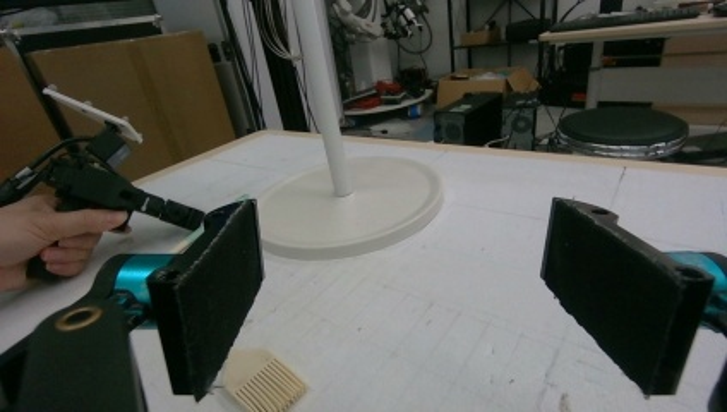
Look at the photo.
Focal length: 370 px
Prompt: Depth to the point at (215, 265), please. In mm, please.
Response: 72 millimeters

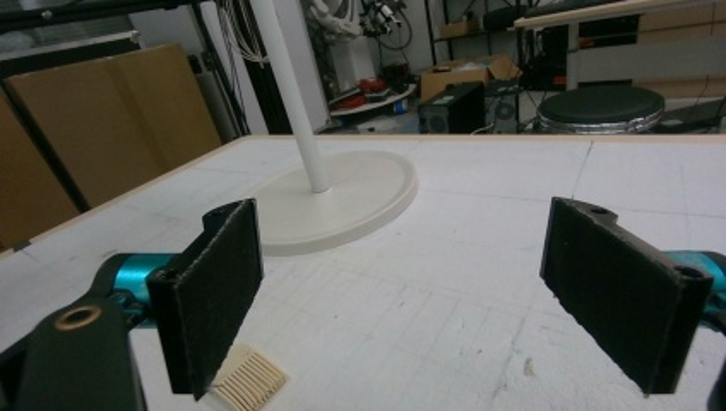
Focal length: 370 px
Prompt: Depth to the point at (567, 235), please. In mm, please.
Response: 90 millimeters

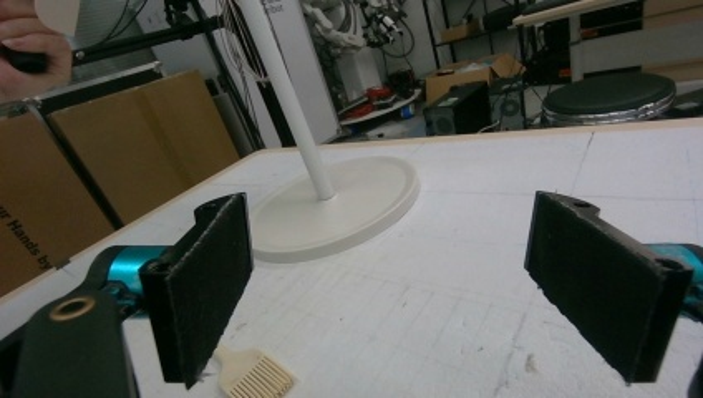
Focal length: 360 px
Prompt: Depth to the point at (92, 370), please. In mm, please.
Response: 46 millimeters

